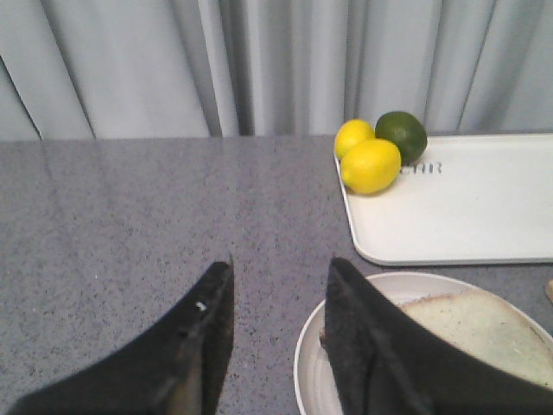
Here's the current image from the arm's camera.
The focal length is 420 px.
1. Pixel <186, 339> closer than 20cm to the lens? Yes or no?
yes
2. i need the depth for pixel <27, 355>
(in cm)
Roughly 36.2cm from the viewpoint.
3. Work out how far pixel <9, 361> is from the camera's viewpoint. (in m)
I'd estimate 0.358m.
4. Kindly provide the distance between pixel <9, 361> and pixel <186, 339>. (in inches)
That's roughly 14.6in.
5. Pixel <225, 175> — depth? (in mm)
589mm from the camera.
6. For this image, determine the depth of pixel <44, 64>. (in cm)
Approximately 62.6cm.
